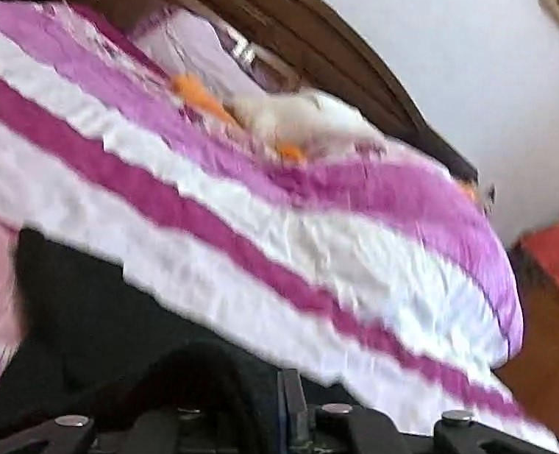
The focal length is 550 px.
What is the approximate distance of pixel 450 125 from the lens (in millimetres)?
2470

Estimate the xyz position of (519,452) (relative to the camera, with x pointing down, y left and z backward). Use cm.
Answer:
(3.8, -4.1, -8.2)

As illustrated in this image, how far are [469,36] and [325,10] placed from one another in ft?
2.30

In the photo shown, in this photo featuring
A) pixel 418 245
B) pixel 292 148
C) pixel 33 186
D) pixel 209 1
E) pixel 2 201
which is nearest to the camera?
pixel 2 201

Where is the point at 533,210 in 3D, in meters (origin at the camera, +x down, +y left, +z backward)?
(-0.096, -1.332, -2.674)

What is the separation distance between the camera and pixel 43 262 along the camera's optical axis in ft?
1.29

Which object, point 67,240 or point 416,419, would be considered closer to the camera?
point 67,240

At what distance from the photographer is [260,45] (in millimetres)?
2202

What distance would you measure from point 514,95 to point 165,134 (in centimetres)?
194.3

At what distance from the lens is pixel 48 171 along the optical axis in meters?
0.57

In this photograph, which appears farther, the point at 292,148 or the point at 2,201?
the point at 292,148

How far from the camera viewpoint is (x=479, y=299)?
1208 mm

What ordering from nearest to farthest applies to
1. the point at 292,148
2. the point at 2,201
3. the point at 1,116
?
the point at 2,201 → the point at 1,116 → the point at 292,148

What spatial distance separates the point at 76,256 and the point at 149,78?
50.06 inches

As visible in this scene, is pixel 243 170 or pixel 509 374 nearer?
pixel 243 170

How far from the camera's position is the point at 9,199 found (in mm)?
460

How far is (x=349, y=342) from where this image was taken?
721 millimetres

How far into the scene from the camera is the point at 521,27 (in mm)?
2342

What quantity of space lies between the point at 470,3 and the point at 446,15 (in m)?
0.14

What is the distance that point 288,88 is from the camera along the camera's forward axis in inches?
86.93

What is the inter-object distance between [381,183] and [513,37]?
1.50 metres

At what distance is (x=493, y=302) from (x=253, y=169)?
2.212 feet

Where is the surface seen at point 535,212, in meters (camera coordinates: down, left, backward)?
(-0.089, -1.346, -2.675)
